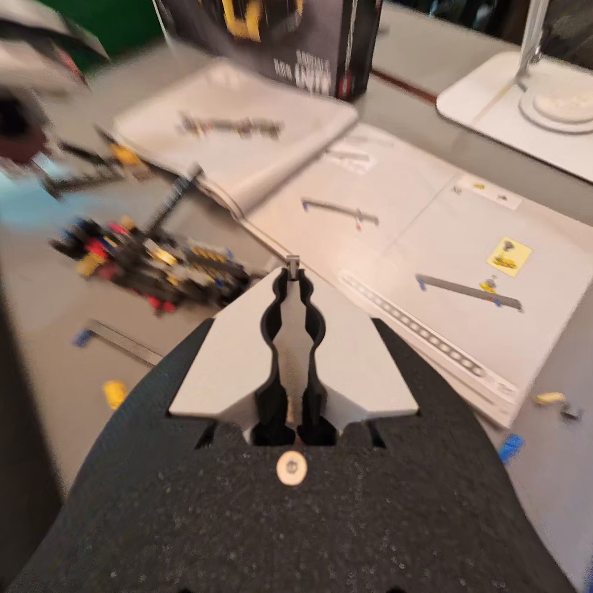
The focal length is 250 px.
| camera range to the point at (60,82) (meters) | 0.172 |
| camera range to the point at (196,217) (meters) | 0.258 |
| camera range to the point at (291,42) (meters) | 0.286 |
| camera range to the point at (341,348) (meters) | 0.082 |
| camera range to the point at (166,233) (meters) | 0.242 |
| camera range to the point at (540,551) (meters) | 0.043 |
